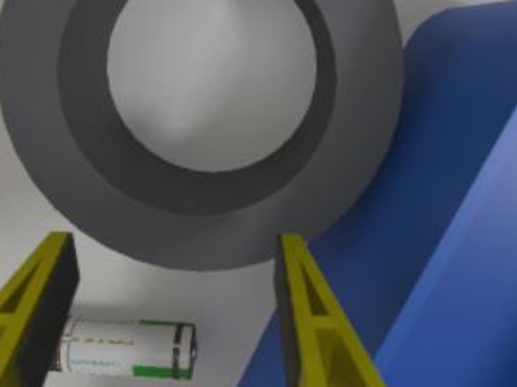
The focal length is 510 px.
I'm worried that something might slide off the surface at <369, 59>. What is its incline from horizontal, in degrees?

0

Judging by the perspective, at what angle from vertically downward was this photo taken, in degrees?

18

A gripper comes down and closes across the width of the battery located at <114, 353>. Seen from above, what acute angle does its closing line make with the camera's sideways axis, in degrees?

87

